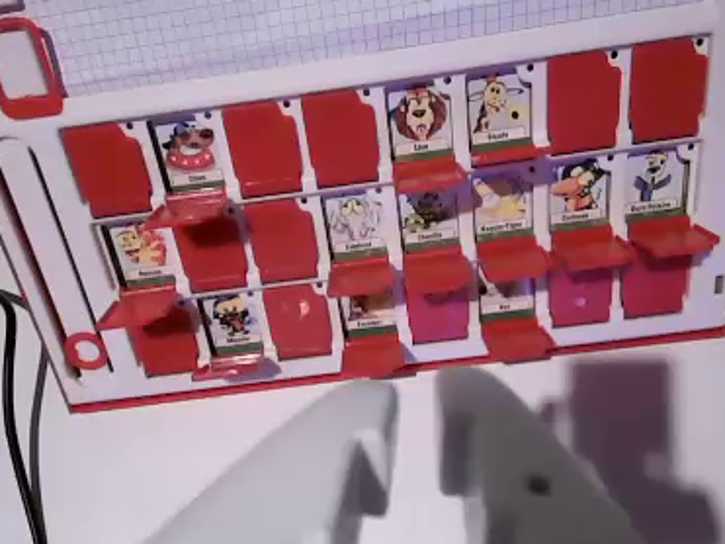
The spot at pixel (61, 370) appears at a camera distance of 30.7 cm.
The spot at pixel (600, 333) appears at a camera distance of 30.4 cm.
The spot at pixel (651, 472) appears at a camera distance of 29.2 cm.
